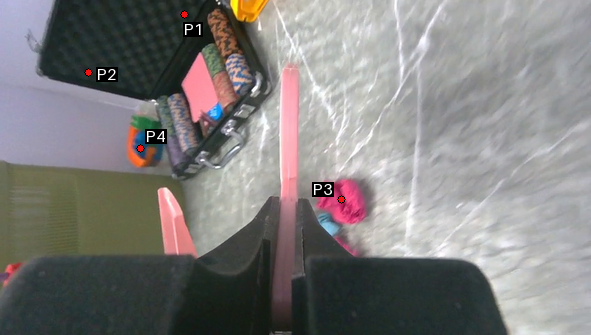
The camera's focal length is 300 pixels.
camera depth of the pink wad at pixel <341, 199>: 37.5 cm
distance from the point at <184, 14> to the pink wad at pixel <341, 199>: 45.0 cm
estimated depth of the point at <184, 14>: 55.1 cm
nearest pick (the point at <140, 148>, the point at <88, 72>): the point at <88, 72>
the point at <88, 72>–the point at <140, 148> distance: 19.0 cm
